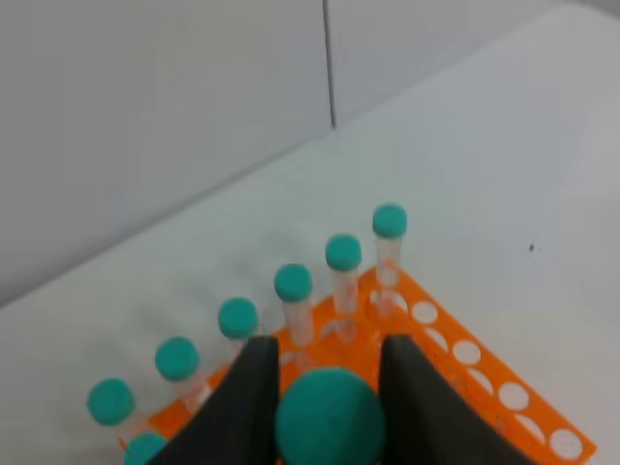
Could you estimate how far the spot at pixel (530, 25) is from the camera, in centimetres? 70.6 cm
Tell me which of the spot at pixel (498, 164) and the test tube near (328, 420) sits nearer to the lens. the test tube near (328, 420)
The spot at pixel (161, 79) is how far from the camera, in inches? 16.7 in
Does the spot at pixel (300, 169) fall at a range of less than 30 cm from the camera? no
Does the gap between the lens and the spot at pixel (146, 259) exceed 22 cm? yes
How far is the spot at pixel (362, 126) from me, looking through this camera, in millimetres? 593 mm
